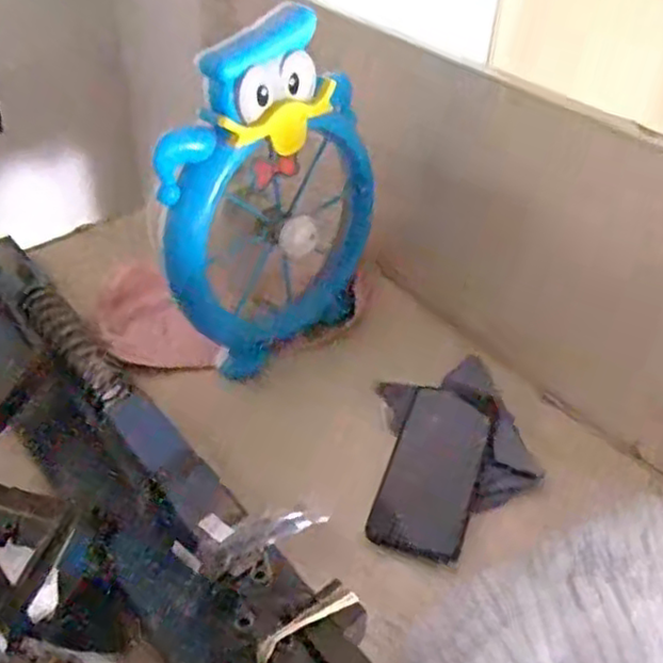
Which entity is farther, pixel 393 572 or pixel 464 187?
pixel 464 187

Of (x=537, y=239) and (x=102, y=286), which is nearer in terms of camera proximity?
(x=537, y=239)

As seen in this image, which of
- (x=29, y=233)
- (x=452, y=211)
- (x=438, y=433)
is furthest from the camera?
(x=29, y=233)

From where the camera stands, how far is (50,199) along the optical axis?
1.20 metres

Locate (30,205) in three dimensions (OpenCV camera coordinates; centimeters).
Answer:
(-49.8, -20.9, 118.2)

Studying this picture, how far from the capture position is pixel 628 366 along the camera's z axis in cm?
60.6

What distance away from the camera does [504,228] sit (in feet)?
2.19

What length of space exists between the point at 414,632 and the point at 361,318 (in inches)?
13.11

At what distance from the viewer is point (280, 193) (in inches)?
25.15

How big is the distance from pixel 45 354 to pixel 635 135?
492mm

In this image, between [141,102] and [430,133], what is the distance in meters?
0.74

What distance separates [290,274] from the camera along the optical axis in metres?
0.69

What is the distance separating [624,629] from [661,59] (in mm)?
1985

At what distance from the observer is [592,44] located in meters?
1.73

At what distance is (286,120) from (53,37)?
653mm

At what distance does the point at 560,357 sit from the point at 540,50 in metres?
1.27

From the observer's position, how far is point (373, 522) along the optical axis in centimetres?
57.7

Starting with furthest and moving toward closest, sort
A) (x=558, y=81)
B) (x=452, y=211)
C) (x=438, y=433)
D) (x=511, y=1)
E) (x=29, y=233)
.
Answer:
1. (x=558, y=81)
2. (x=511, y=1)
3. (x=29, y=233)
4. (x=452, y=211)
5. (x=438, y=433)

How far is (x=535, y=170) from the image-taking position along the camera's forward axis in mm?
633

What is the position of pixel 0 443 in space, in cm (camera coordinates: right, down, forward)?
(-26.1, 8.9, 56.1)

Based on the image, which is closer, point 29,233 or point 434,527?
point 434,527

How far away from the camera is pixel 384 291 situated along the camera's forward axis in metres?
0.73

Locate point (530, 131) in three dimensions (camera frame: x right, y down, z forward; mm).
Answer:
(175, -176, 625)
